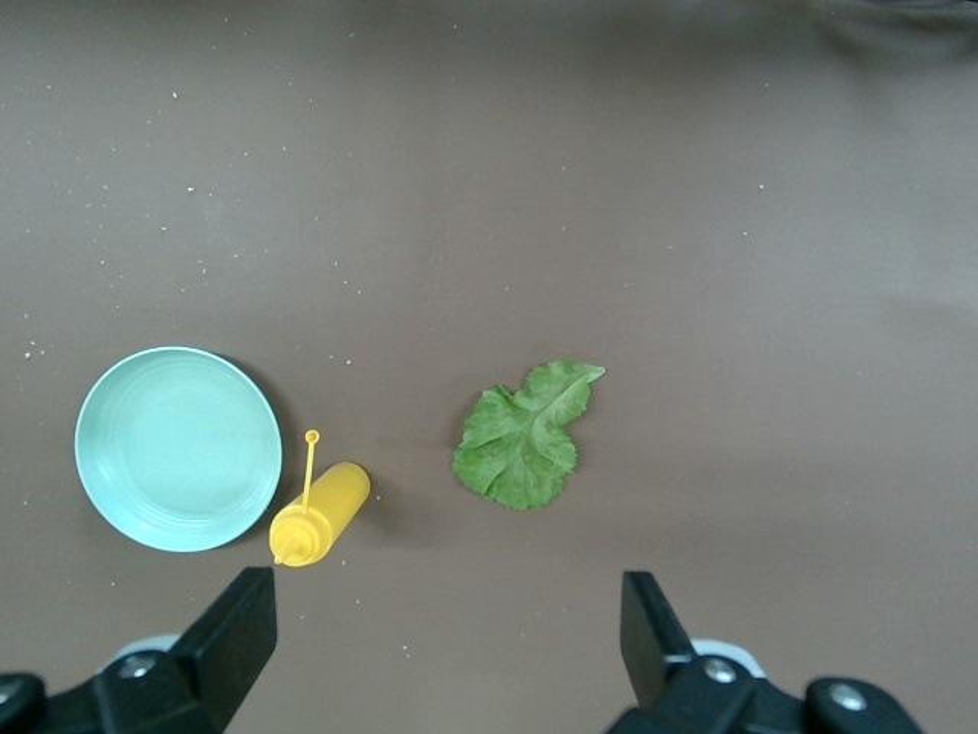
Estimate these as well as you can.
Compared to 20 centimetres, is the leaf at 514,454 wider?
nope
Teleop here, how wide is the mint-green plate at 178,439 so I can set the jaws?
19.8 centimetres
Guess the length of the leaf at 514,454.
14.2 centimetres
Tell me how far into the scene the leaf at 514,454 sits, measured from the camera.
57.3 centimetres
Tell me the distance between the camera and the mint-green plate at 178,439.
57.7 centimetres
